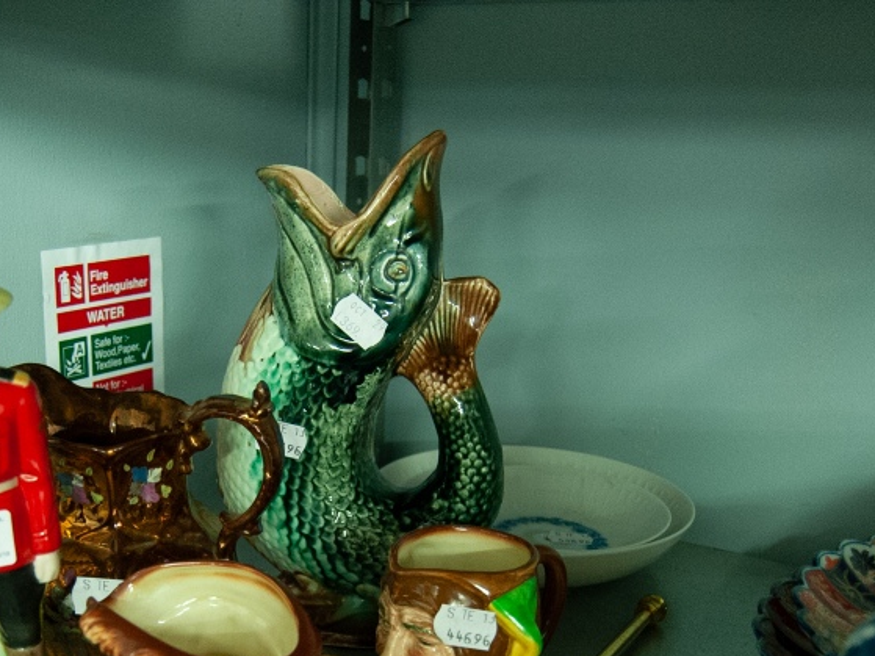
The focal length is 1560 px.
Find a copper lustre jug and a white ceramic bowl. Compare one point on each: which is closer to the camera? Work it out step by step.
Copper lustre jug: pixel (133, 495), depth: about 81.2 cm
White ceramic bowl: pixel (578, 508), depth: about 107.9 cm
Depths: 81.2 < 107.9
Closer: copper lustre jug
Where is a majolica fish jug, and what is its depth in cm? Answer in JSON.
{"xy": [345, 381], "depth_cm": 85.5}
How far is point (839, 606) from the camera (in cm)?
84.0
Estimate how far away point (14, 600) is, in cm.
73.3
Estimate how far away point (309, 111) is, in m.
1.103
